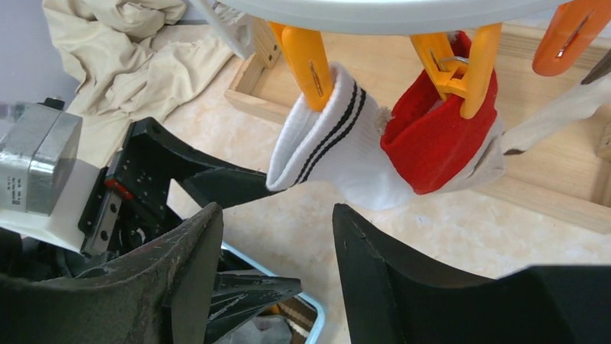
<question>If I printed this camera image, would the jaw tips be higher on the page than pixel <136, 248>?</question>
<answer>yes</answer>
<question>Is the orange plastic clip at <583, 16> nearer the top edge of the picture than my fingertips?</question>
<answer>yes</answer>
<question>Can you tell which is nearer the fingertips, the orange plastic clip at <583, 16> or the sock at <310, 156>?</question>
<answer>the sock</answer>
